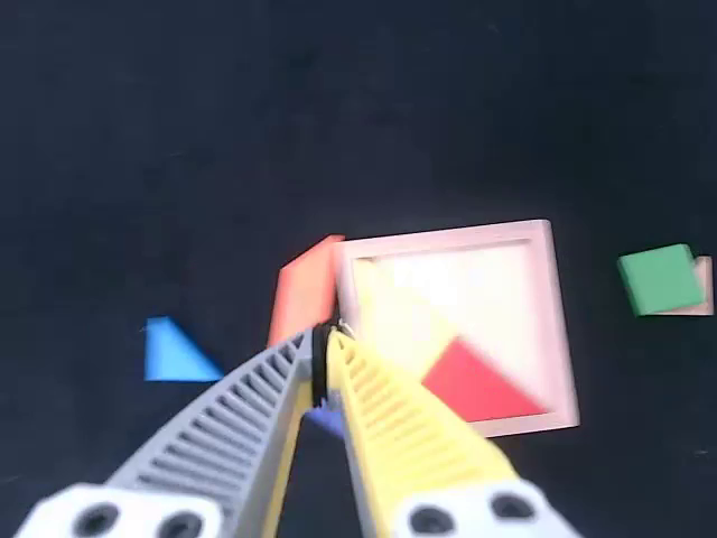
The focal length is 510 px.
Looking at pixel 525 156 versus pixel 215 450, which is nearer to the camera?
pixel 215 450

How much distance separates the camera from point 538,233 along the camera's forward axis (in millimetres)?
297

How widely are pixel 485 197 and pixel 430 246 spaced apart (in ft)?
0.141

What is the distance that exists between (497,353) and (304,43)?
210 mm

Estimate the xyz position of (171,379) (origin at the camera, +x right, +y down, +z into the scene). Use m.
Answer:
(-0.098, 0.066, 0.288)

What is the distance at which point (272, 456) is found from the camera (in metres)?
0.094

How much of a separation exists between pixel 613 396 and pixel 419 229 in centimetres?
15.1

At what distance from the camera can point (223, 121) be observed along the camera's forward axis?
28.9 centimetres

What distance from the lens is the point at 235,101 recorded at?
0.289 m

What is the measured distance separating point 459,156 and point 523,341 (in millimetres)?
114

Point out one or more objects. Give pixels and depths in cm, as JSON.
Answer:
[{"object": "light blue triangle", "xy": [174, 353], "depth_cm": 28.8}]

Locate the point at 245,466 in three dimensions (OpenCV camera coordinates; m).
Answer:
(-0.017, 0.034, 0.085)

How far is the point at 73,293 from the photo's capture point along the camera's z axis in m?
0.286

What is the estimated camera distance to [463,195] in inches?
11.68

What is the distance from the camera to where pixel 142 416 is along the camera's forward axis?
0.288 meters

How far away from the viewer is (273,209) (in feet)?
0.955

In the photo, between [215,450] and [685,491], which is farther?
[685,491]
